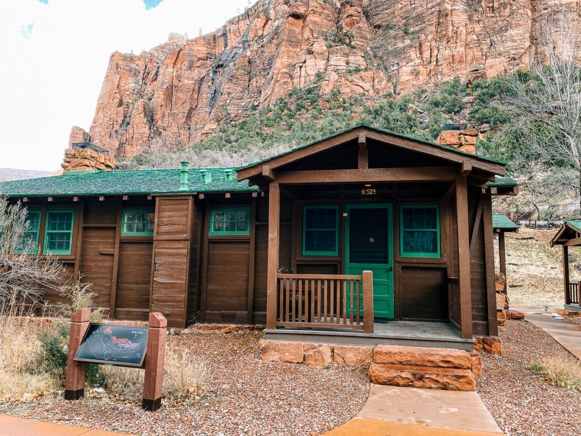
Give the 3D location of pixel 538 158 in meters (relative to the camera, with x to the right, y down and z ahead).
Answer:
(15.08, -3.65, 23.28)

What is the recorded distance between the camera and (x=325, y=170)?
6000mm

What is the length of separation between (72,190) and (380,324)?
716cm

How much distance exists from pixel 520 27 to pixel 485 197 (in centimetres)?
5358

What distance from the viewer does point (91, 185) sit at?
29.5 feet

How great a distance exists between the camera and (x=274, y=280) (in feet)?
20.0

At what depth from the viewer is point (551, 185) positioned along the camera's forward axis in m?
18.4

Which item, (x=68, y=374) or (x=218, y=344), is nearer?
(x=68, y=374)

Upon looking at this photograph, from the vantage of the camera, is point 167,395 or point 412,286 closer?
point 167,395

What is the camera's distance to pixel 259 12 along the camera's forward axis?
6644 centimetres

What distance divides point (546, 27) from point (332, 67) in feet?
81.4

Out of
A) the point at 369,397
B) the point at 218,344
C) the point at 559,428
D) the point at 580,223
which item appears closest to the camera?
the point at 559,428

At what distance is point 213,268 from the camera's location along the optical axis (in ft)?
26.9

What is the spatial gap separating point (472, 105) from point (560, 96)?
20.4 meters

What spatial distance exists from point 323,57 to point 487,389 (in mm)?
51237

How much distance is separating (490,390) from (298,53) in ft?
176

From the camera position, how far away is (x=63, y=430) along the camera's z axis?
3453 millimetres

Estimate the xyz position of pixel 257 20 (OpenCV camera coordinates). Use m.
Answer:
(-5.51, -33.30, 64.56)

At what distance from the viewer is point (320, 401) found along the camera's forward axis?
427 centimetres

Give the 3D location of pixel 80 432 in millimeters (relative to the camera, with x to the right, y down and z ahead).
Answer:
(-1882, 1917, 3422)

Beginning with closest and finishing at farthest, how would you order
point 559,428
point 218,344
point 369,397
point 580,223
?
point 559,428 < point 369,397 < point 218,344 < point 580,223

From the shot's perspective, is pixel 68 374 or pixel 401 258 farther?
pixel 401 258

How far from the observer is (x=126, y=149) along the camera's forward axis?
66.6 m
